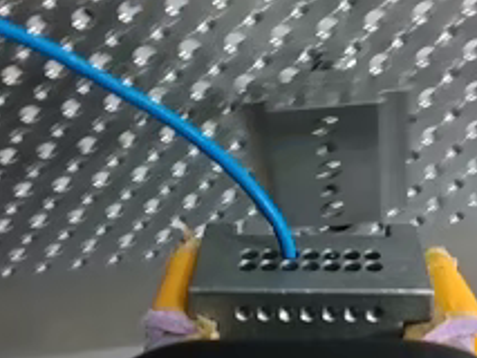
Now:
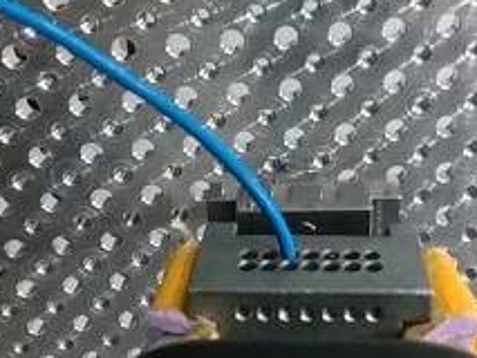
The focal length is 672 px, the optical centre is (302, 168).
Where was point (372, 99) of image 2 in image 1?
out of view
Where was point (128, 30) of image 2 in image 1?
out of view
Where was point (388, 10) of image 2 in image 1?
out of view
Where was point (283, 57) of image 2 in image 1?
out of view
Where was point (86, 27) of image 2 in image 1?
out of view
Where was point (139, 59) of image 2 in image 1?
out of view
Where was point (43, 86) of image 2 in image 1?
out of view
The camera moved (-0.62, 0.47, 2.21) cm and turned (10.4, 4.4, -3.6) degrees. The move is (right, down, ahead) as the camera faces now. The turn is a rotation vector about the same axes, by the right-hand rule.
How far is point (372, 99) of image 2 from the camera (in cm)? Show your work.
Match in image 1: out of view, so can't triangulate
Depth ≈ 25.4 cm
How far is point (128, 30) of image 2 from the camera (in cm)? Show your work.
Match in image 1: out of view, so can't triangulate
Depth ≈ 24.1 cm
